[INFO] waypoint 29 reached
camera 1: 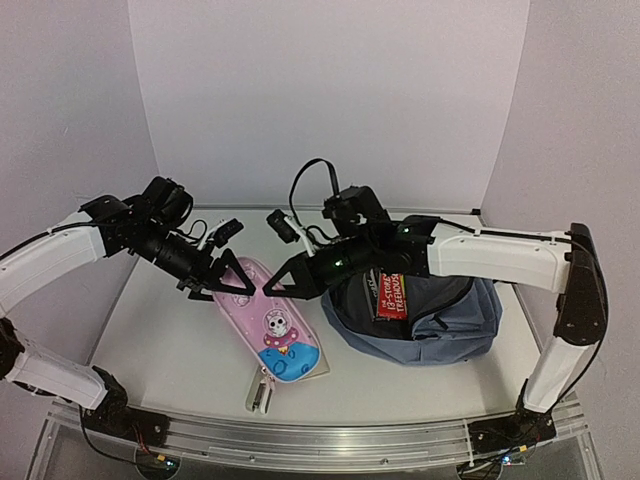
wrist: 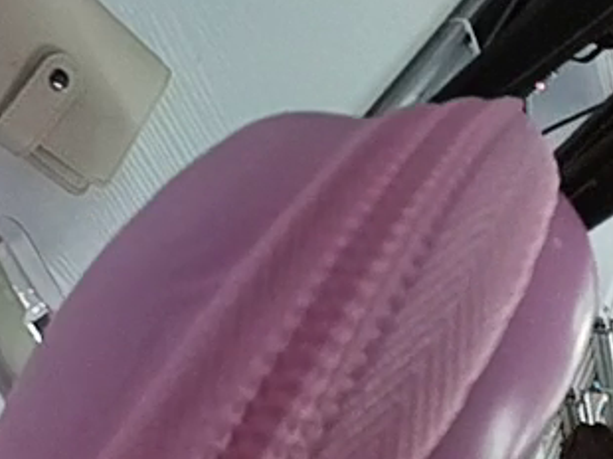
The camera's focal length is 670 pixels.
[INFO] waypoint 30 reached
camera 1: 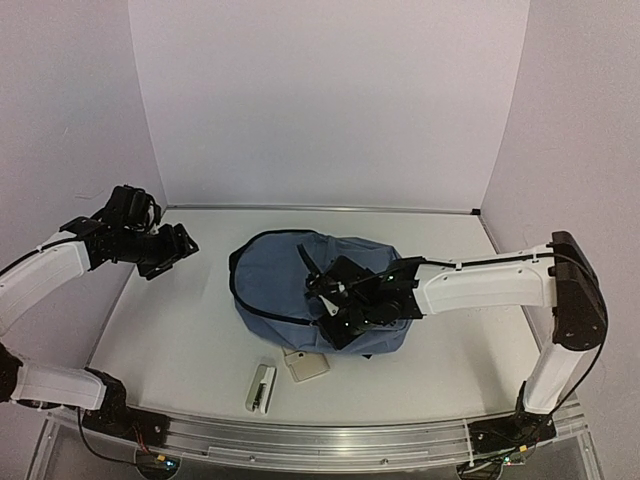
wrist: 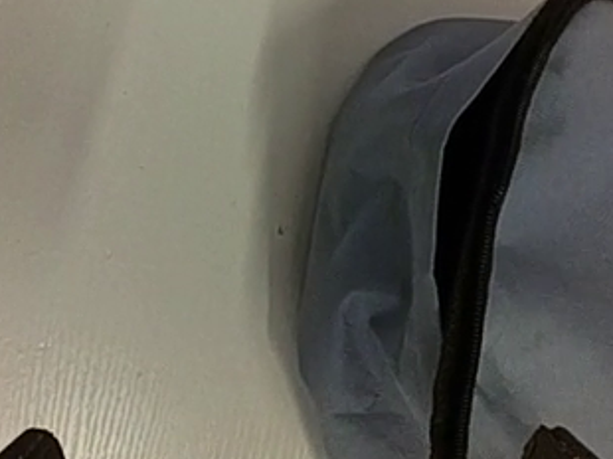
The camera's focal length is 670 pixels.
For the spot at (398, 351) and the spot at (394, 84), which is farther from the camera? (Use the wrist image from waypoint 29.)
The spot at (394, 84).

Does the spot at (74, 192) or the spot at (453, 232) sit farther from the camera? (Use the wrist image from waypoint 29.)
The spot at (74, 192).

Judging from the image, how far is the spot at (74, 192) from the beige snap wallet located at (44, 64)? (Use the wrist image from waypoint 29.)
6.5cm.

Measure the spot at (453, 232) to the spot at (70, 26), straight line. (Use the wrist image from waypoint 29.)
25.8cm.

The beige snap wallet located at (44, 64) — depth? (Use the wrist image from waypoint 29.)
26.8cm.

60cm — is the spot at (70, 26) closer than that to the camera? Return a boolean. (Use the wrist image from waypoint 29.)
True

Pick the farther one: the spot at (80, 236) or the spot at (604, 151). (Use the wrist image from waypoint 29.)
The spot at (80, 236).

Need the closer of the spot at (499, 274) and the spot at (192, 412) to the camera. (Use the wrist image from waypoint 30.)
The spot at (499, 274).

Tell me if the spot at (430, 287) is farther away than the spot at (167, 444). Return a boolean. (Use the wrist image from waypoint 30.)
False

